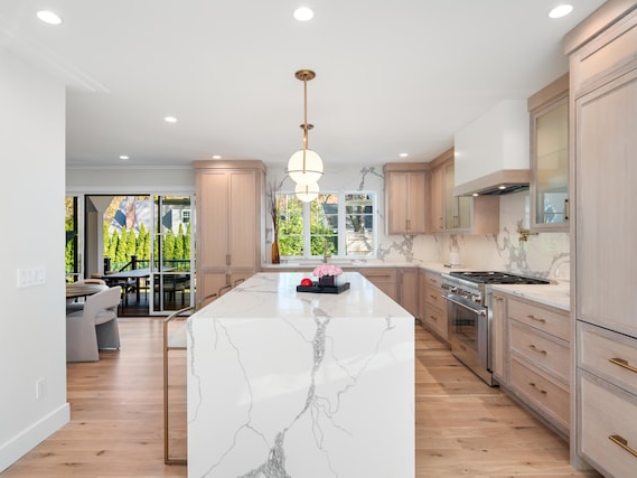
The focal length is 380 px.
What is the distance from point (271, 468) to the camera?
179 centimetres

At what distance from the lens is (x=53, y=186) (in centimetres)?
249

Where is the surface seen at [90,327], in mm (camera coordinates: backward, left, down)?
(-3925, 2371, 918)

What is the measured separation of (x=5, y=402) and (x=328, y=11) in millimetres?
2724

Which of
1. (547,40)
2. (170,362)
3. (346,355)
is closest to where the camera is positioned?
(346,355)

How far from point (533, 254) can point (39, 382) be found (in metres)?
3.96

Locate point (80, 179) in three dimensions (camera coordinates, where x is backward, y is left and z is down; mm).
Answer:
(-5831, 3678, -914)

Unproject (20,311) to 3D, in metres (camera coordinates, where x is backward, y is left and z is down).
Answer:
(-2.22, 1.75, 0.43)

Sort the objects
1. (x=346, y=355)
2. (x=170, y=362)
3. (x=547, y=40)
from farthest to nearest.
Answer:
(x=170, y=362)
(x=547, y=40)
(x=346, y=355)

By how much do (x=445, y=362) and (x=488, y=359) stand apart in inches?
27.3

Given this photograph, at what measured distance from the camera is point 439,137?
4.25 metres

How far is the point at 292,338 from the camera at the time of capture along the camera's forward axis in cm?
178

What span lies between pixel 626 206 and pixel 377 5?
1480mm

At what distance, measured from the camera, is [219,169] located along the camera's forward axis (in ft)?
17.6

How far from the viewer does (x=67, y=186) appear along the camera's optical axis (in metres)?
5.81

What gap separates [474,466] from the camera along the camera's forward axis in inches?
82.4

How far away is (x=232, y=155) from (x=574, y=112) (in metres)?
3.96

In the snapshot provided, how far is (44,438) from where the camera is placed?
2.37m

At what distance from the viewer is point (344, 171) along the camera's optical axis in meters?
5.95

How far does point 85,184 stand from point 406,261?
5.12 meters

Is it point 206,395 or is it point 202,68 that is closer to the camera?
point 206,395

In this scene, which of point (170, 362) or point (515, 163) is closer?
point (515, 163)

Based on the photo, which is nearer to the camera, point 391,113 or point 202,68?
point 202,68
